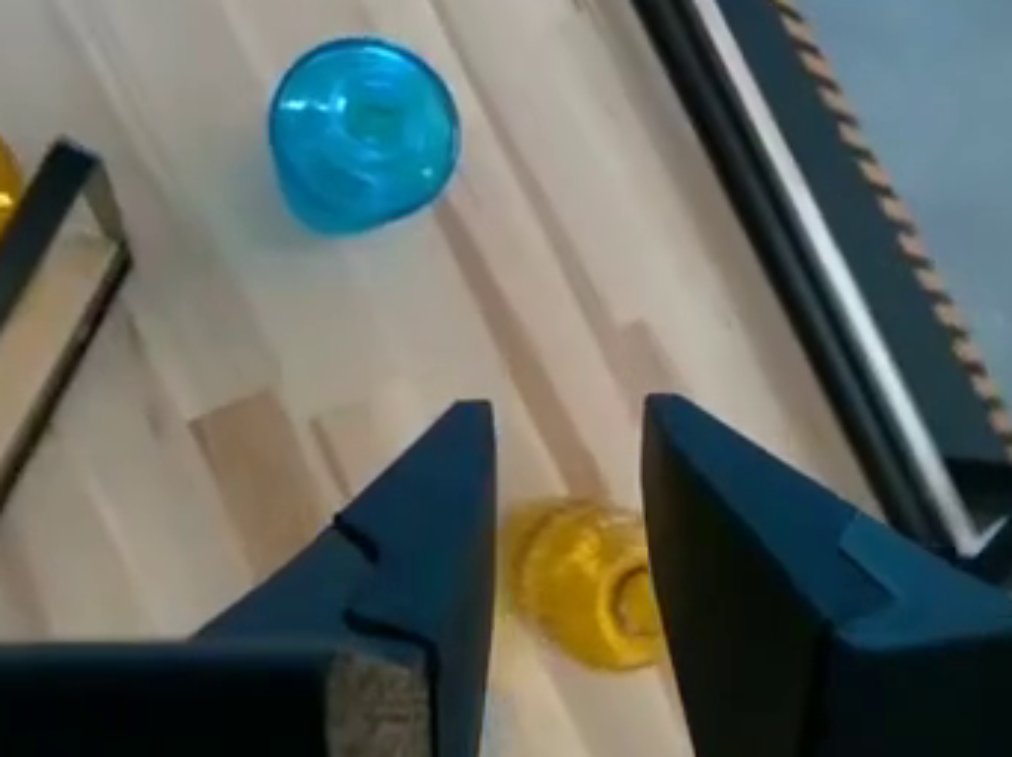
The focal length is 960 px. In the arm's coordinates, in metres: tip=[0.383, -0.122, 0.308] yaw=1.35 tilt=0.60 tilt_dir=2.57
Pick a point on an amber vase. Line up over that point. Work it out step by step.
Amber vase: at (584, 581)
Where the gripper would land: (328, 460)
Error right in the image ≈ 0.088 m
Error up in the image ≈ -0.043 m
Image right, in the arm's axes = (cos(yaw), sin(yaw)) = (cos(1.35), sin(1.35)) = (0.219, 0.976)
Image up, in the arm's axes = (-sin(yaw), cos(yaw)) = (-0.976, 0.219)
Move = error right × image right + error up × image up = 0.088 × (0.219, 0.976) + (-0.043) × (-0.976, 0.219) = (0.061, 0.076) m
Goal = tip + move = (0.383, -0.122) + (0.061, 0.076) = (0.444, -0.046) m
Distance to move = √(0.061² + 0.076²) = 0.097 m
Lined up before the move (within 0.02 m)? 0.097 ≥ 0.02, so no
